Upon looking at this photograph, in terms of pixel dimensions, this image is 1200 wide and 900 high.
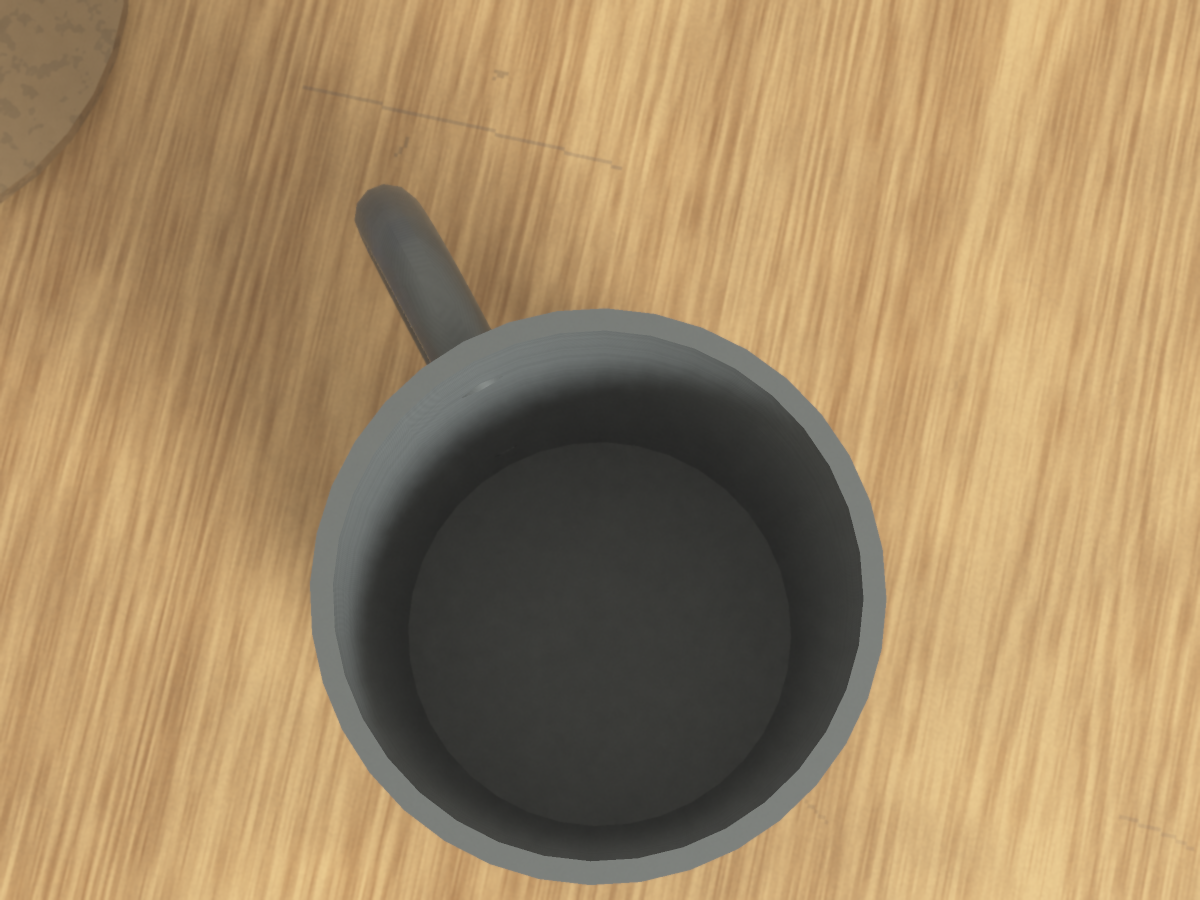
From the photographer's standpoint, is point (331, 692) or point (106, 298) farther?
point (106, 298)

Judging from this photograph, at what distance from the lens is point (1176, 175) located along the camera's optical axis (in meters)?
0.40

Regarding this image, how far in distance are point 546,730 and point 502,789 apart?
1.3 centimetres

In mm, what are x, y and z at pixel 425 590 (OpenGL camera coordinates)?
(-32, -25, -381)

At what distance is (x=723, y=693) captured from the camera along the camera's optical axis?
0.38 metres

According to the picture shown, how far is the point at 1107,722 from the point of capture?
38.2cm

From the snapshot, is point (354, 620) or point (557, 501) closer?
point (354, 620)

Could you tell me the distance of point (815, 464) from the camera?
0.936 feet

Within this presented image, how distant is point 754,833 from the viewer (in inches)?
10.62

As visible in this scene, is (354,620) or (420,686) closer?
(354,620)

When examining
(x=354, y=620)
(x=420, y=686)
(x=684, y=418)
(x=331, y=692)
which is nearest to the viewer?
(x=331, y=692)

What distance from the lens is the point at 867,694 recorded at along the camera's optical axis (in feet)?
0.89

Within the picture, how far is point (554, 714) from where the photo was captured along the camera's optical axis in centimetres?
37.8

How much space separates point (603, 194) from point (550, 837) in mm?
133

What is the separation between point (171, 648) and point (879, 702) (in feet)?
0.42

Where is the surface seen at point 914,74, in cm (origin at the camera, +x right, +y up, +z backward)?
(6.0, 7.1, -39.8)

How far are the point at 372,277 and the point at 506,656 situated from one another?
0.247ft

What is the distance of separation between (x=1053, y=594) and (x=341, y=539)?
0.16 metres

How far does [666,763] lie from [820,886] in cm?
3.6

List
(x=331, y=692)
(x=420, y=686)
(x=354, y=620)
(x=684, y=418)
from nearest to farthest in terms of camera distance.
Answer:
(x=331, y=692), (x=354, y=620), (x=684, y=418), (x=420, y=686)

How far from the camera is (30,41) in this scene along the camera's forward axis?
1.296 feet

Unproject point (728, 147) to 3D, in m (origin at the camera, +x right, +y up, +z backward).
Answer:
(0.024, 0.057, -0.396)

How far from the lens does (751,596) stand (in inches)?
14.99
